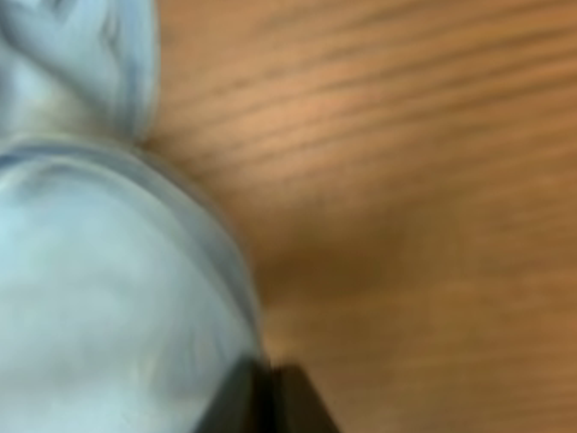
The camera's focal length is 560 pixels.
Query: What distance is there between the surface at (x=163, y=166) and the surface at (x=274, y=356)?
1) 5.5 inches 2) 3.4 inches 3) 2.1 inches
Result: 2
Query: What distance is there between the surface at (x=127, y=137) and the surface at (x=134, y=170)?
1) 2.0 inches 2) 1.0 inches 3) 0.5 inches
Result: 3
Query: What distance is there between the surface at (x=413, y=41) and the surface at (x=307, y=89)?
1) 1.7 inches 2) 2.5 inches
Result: 1
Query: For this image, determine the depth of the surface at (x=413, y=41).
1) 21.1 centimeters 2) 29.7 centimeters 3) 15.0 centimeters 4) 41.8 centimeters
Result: 1
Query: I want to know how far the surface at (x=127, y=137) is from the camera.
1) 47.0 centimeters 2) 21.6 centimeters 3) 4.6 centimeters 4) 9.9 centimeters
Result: 2
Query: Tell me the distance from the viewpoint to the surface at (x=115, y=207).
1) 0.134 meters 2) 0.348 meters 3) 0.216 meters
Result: 3
